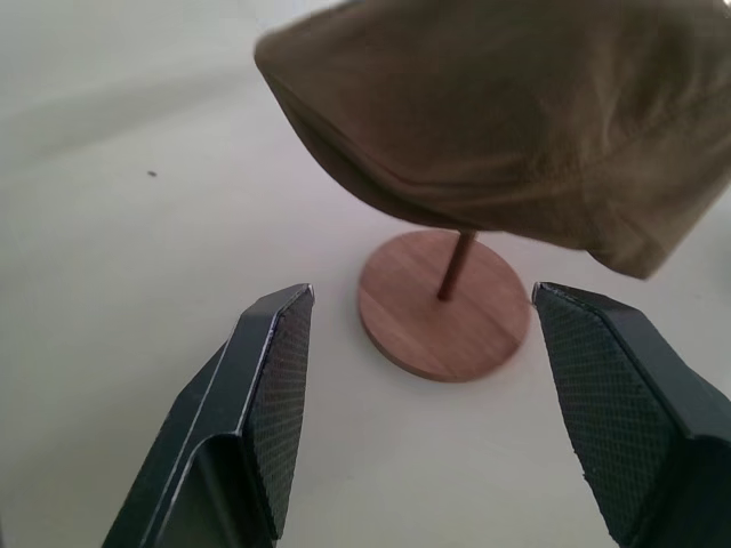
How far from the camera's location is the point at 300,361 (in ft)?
0.288

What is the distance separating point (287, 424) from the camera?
7.5 centimetres

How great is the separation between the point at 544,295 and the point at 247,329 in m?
0.064

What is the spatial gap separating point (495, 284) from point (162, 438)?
1.158 feet

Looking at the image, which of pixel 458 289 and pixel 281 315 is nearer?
pixel 281 315

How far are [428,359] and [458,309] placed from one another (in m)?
0.053

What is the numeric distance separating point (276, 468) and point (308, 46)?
6.68 inches

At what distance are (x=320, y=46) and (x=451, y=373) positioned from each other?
23.7 cm

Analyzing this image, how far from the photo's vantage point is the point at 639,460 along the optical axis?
0.064 metres

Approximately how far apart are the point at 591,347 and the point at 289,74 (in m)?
0.159

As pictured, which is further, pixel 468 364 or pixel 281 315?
pixel 468 364

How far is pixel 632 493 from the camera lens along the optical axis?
0.066m

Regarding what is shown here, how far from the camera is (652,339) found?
0.232 feet

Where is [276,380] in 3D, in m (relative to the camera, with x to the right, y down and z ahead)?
(-0.013, 0.017, 0.071)

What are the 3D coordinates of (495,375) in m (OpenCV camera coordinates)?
(0.104, 0.077, 0.343)

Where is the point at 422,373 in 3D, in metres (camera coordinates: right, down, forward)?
(0.046, 0.074, 0.333)

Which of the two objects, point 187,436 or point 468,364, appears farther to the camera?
point 468,364

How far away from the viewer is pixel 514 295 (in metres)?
0.380

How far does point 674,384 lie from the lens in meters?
0.062

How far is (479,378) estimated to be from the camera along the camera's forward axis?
337 millimetres

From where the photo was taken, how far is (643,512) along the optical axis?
0.210 feet
